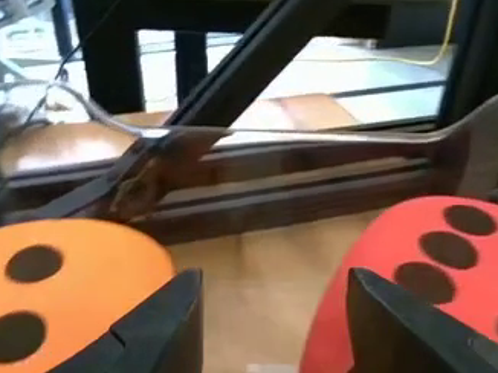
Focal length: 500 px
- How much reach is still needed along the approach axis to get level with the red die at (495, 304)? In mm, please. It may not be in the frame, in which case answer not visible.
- 21 millimeters
